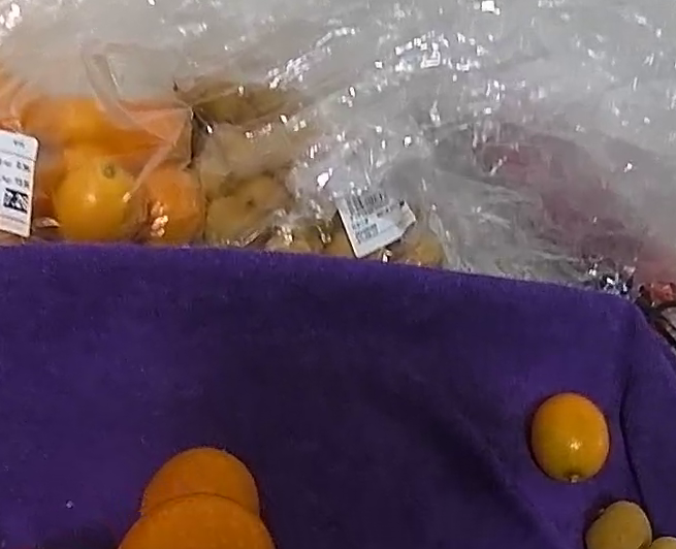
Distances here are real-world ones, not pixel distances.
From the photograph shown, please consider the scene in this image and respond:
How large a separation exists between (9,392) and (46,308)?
2.8 centimetres

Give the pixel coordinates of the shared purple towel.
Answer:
(301, 373)

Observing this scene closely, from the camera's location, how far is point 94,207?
21.1 centimetres

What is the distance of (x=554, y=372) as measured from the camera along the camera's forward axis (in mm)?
271

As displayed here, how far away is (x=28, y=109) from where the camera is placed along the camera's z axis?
0.678 ft

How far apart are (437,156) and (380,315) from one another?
6.9cm

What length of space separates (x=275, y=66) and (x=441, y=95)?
0.068m

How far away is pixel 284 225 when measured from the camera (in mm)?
244

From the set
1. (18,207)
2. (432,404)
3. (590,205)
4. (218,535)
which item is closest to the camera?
(218,535)

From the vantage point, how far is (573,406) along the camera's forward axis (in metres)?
0.234

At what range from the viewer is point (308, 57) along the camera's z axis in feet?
0.832

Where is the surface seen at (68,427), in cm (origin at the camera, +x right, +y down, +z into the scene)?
(-8.0, 4.4, 17.3)

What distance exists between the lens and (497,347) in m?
0.260

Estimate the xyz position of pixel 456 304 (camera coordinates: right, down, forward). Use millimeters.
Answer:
(47, 10, 248)

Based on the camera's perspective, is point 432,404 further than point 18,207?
Yes

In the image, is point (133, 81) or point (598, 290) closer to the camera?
point (133, 81)

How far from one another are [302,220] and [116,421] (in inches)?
4.18

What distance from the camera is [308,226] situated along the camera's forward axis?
0.247m
